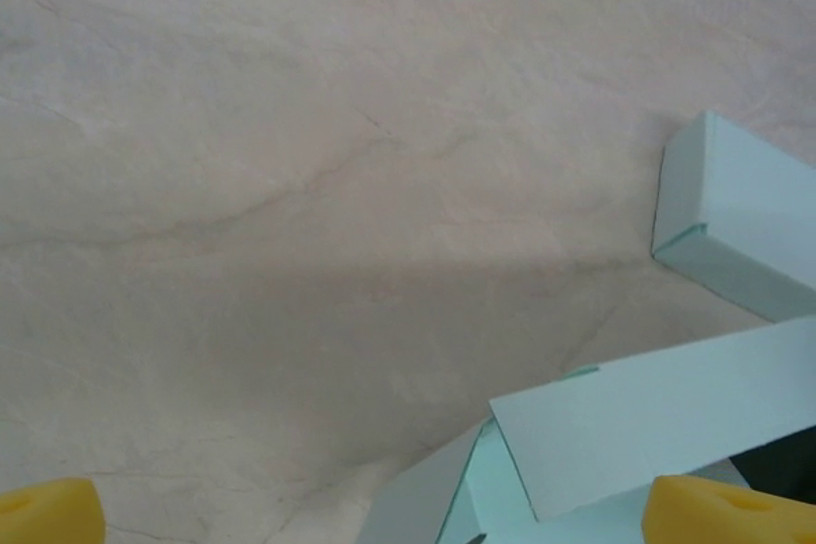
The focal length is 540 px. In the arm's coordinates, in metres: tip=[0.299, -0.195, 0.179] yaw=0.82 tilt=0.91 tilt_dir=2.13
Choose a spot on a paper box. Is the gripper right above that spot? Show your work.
Paper box: pixel (735, 225)
Going straight down, the gripper lands at: (253, 524)
Offset right in the picture: about 0.272 m
Offset up in the picture: about 0.167 m
Picture right, in the arm's axes = (cos(yaw), sin(yaw)) = (cos(0.82), sin(0.82)) = (0.682, 0.731)
Picture up, in the arm's axes = (-sin(yaw), cos(yaw)) = (-0.731, 0.682)
Move = offset right * picture right + offset up * picture up = 0.272 * (0.682, 0.731) + 0.167 * (-0.731, 0.682) = (0.063, 0.313) m
Goal = tip + move = (0.299, -0.195) + (0.063, 0.313) = (0.362, 0.118) m
Distance to move = sqrt(0.063^2 + 0.313^2) = 0.319 m
Lined up (within 0.02 m)? 0.319 >= 0.02, so no
